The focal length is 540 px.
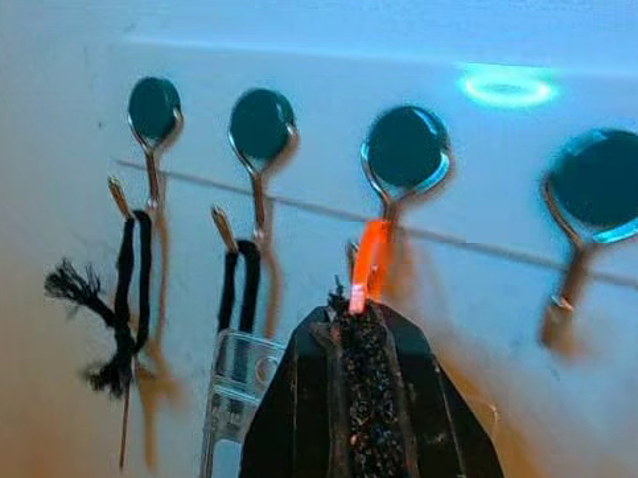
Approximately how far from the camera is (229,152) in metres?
0.156

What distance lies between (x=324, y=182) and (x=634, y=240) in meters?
0.071

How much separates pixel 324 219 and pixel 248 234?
0.083 ft

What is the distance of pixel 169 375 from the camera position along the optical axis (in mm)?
173

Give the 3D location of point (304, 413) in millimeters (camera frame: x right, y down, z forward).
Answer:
(-2, 25, 76)

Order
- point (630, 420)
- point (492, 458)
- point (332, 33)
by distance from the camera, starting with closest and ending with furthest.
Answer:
point (492, 458) < point (630, 420) < point (332, 33)

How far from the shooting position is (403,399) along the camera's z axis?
79 millimetres

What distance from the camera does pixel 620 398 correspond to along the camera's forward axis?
0.108 m

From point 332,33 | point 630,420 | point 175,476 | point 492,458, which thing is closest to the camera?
point 492,458

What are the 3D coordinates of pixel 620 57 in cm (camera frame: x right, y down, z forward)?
(5.8, -3.5, 10.6)

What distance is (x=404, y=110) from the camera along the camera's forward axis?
0.420 ft

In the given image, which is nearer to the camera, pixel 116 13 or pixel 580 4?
pixel 580 4

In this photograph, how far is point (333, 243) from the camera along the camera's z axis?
0.140 m

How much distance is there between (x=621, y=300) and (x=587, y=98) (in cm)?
4.1

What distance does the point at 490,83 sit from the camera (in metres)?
0.118

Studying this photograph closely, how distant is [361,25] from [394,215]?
0.047 meters

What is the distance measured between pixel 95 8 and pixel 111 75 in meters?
0.023

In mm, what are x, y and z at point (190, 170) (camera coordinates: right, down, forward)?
(-40, -21, 164)

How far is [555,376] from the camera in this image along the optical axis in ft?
0.374

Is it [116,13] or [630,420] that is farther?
[116,13]

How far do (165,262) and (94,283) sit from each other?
36mm

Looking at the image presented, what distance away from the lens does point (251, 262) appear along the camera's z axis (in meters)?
0.154
